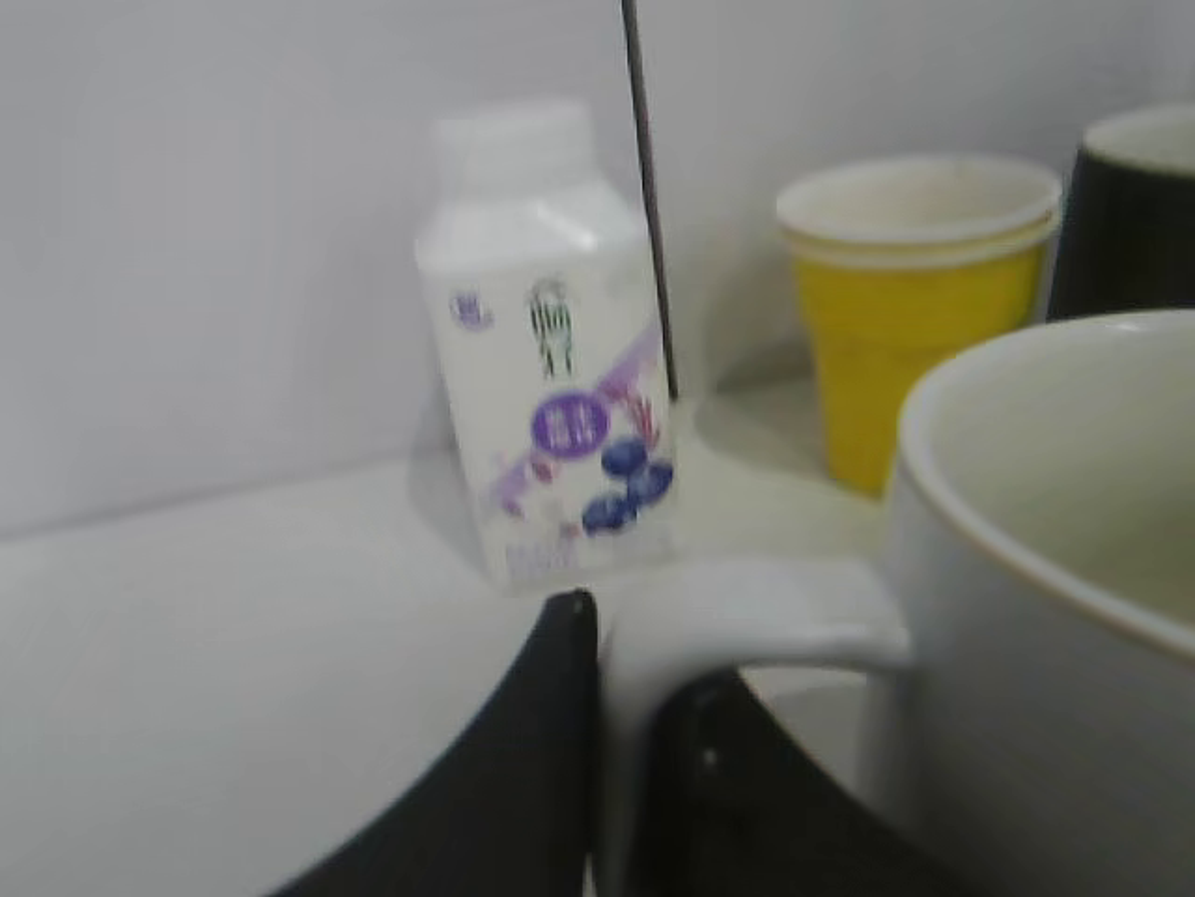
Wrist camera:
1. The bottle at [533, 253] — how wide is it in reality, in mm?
~54 millimetres
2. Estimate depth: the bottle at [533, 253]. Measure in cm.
~21.0 centimetres
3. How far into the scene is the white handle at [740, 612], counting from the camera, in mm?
~87 millimetres
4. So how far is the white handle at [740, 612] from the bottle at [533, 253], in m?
~0.138 metres
